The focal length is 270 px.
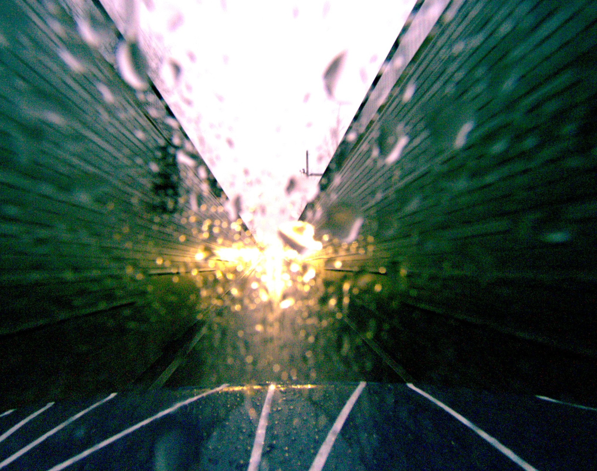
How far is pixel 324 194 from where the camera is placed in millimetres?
12012

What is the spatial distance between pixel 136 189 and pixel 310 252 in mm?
11986

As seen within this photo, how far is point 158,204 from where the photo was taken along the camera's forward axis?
5449 mm

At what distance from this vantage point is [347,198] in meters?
8.07

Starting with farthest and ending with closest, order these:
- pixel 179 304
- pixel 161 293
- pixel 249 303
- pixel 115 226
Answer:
pixel 249 303 → pixel 179 304 → pixel 161 293 → pixel 115 226

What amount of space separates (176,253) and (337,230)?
17.5ft

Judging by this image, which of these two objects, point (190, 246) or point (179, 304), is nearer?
point (179, 304)

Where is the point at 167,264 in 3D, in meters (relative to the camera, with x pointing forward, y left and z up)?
(6.34, 3.25, -0.71)

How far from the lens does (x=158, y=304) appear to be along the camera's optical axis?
577 centimetres

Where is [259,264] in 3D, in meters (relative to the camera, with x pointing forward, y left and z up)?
(24.34, 3.61, -2.68)

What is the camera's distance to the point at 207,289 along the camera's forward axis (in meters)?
10.0

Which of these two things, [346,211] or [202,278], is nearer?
[346,211]

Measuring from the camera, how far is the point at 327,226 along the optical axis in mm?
11106

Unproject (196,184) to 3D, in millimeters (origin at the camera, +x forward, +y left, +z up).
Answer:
(9076, 3541, 1777)

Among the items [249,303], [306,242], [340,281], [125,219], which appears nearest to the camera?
[125,219]

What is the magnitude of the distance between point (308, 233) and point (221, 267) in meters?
6.12

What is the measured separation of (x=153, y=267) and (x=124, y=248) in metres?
1.22

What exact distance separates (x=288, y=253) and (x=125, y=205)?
35.0 m

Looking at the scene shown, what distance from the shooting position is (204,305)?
7302mm

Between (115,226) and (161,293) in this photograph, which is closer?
(115,226)

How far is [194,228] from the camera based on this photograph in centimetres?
868

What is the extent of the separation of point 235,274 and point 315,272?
4620 mm

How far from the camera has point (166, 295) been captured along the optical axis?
624 cm
